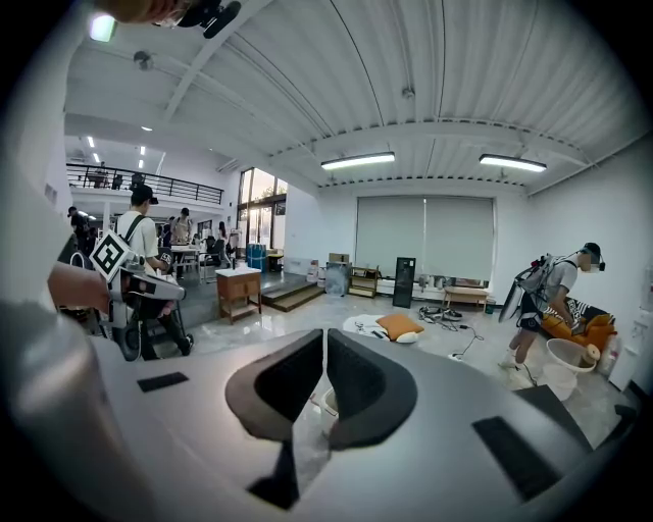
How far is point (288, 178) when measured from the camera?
3.146m

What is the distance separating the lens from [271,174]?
2.804m

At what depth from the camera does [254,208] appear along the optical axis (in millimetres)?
6299

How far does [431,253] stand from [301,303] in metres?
3.170

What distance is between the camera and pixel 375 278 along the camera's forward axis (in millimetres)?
3636

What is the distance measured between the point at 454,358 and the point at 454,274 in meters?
2.447

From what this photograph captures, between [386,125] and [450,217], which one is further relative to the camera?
[450,217]

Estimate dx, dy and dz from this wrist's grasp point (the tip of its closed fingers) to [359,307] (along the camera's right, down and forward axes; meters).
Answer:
(0.652, 0.946, 2.889)

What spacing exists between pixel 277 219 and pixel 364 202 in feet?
11.175

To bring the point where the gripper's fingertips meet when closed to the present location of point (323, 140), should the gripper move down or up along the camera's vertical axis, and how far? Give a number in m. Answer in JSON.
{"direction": "up", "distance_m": 1.871}

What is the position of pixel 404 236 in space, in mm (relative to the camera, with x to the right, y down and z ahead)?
(1907, -536, 3594)

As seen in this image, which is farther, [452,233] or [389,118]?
[452,233]

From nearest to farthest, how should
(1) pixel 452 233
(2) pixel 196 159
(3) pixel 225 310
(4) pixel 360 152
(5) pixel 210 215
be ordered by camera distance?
(3) pixel 225 310
(4) pixel 360 152
(1) pixel 452 233
(2) pixel 196 159
(5) pixel 210 215

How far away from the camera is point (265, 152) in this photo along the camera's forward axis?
244.6 cm

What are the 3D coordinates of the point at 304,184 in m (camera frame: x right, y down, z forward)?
(-0.574, -1.847, 3.654)

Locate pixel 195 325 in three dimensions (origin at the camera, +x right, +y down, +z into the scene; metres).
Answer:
(-1.925, 0.995, 1.751)

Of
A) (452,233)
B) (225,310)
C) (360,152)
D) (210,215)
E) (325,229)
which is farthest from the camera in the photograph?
(210,215)

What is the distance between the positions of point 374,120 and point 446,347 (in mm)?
3103

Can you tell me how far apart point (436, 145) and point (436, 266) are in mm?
2604

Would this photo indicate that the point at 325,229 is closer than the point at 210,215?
Yes

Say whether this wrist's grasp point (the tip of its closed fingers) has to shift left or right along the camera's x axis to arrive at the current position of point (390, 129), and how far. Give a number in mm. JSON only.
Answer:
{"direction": "right", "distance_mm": 832}

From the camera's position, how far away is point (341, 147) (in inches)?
80.14

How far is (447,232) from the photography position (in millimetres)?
3095

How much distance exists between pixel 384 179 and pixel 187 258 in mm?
5095

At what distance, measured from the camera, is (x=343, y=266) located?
3.582 m

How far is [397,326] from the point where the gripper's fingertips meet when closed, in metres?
1.807

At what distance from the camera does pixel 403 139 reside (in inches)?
64.19
